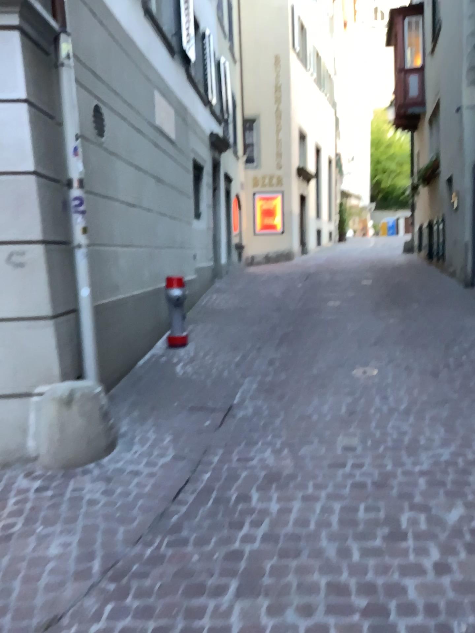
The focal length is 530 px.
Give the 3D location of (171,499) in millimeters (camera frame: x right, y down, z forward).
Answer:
(-337, 974, 2717)

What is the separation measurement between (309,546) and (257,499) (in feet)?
1.52

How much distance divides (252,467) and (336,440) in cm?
59

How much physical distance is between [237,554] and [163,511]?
0.55m

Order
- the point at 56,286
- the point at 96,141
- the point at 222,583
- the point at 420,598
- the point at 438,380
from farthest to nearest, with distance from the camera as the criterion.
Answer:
the point at 96,141
the point at 438,380
the point at 56,286
the point at 222,583
the point at 420,598

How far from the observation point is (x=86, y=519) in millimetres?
2586

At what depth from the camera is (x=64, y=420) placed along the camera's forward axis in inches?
121

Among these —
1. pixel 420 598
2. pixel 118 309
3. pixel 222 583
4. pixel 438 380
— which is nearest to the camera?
pixel 420 598

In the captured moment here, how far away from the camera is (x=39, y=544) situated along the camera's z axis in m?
2.41

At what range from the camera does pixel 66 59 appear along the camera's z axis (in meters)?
3.43

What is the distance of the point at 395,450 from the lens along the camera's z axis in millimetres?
3057

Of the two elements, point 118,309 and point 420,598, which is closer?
point 420,598

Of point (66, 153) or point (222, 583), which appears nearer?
point (222, 583)

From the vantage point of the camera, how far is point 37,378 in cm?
332

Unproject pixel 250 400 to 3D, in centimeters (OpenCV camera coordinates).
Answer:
(10, 68, 398)

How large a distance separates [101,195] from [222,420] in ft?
6.77

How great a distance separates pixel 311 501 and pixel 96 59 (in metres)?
3.77

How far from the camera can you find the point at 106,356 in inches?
168

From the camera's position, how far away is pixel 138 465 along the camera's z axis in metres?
3.09

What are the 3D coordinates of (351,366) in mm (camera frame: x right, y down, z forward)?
(991, 487, 4574)

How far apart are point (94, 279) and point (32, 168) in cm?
92

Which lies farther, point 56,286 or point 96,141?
point 96,141

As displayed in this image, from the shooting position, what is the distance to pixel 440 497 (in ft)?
7.84
